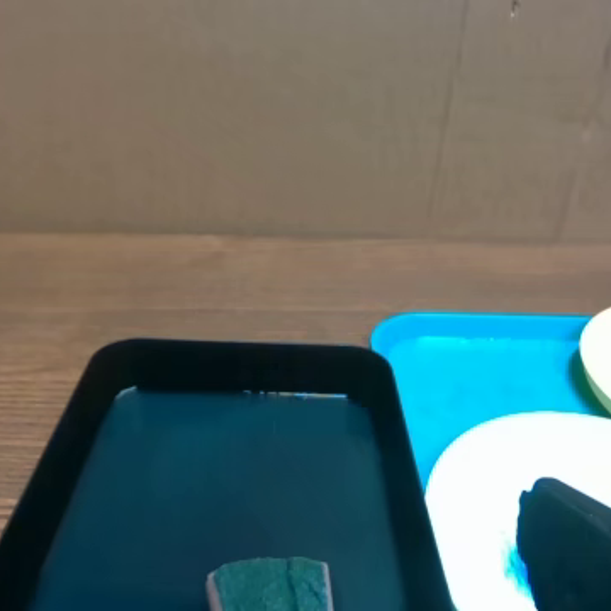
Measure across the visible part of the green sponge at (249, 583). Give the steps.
Real size ≈ 5.2 cm
Endpoints: (206, 583), (330, 583)
Size in pixels = 330 − 206 = 124 px
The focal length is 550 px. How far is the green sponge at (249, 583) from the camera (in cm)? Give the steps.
Distance from the camera = focal length × real size ÷ size in pixels = 550 × 5.2 ÷ 124 = 23.1 cm
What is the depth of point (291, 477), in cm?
31.1
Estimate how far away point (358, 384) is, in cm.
35.9
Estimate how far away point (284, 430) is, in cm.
34.4
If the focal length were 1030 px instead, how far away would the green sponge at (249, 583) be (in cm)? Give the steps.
Distance from the camera = focal length × real size ÷ size in pixels = 1030 × 5.2 ÷ 124 = 43.2 cm
